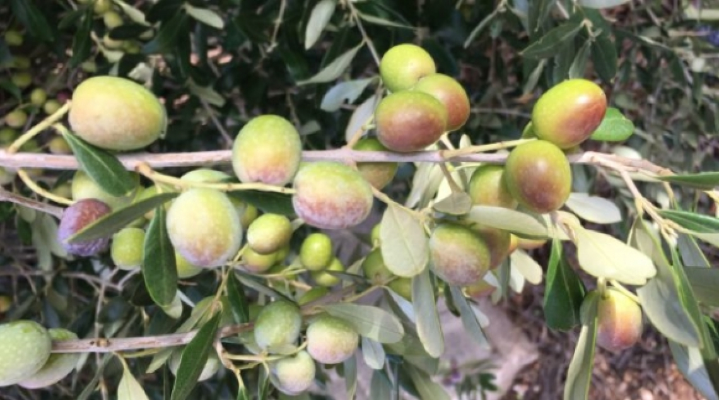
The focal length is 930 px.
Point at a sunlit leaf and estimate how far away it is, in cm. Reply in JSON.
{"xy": [403, 242], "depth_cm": 26.8}
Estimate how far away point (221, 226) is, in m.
0.25
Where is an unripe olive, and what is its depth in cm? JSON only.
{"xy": [123, 117], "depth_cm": 25.3}
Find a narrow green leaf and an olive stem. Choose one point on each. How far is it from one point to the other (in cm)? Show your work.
Narrow green leaf: at (664, 294), depth ≈ 25.5 cm
Olive stem: at (217, 186), depth ≈ 25.7 cm
Offset across the image ≈ 12.6 cm
Depth offset = 25.7 - 25.5 = 0.2 cm
Total distance = sqrt(offset across the image^2 + depth offset^2) = sqrt(12.6^2 + 0.2^2) = 12.6 cm
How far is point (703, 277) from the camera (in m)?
0.27
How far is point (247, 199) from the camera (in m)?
0.28
